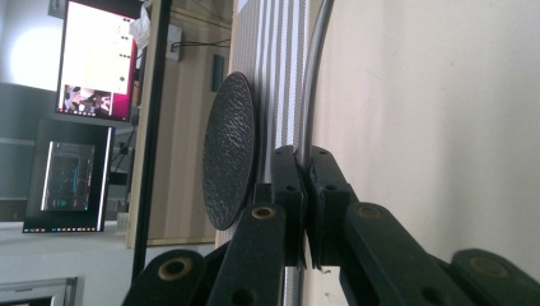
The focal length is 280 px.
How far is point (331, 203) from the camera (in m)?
0.08
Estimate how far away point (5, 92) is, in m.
1.64
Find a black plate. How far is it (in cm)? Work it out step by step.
Location: (229, 153)
Endpoints: (228, 75), (228, 227)
Size in pixels = 227 - 75 = 152 px
Physical size ~ 20.5 cm
Depth = focal length * physical size / size in pixels = 280 * 20.5 / 152 = 37.8 cm
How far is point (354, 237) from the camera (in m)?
0.07
